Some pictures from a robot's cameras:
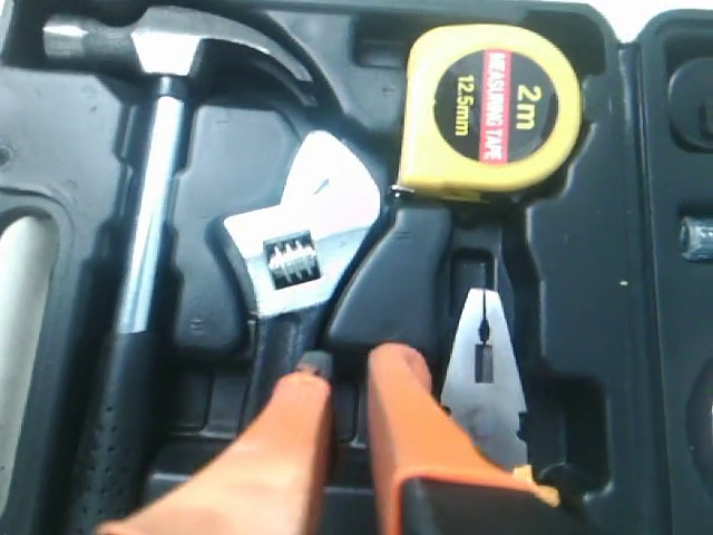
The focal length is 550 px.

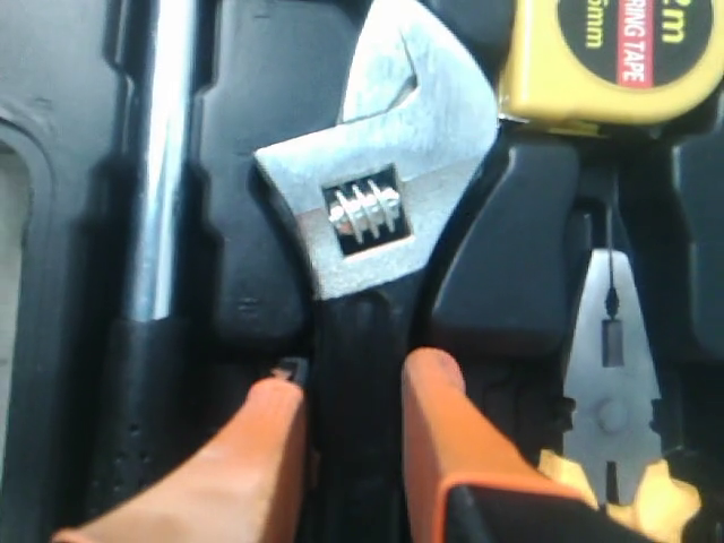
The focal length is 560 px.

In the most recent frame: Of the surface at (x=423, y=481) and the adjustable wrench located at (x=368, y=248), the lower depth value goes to the surface at (x=423, y=481).
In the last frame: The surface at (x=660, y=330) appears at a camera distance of 5.2 inches.
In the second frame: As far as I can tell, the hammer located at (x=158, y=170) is 4.8 inches from the camera.
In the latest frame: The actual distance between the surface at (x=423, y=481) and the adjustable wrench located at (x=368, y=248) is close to 1.9 inches.
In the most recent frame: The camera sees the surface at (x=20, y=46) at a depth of 4.4 inches.
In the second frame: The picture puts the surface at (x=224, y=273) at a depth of 4.7 inches.
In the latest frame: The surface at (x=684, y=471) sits 5.0 inches from the camera.
